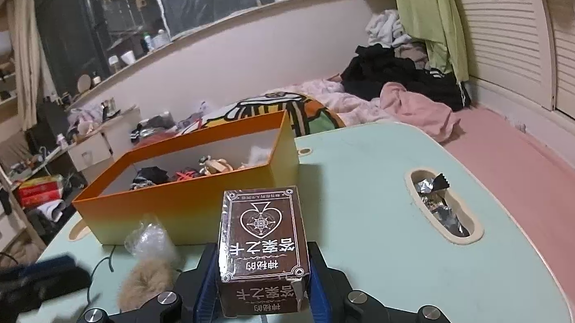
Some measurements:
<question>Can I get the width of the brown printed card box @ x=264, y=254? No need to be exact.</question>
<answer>4 cm</answer>
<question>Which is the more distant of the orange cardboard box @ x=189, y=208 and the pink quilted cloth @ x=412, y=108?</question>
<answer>The pink quilted cloth</answer>
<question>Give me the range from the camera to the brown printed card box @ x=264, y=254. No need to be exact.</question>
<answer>10 cm</answer>
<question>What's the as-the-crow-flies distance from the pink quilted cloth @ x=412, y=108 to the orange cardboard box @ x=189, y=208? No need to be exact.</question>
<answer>71 cm</answer>
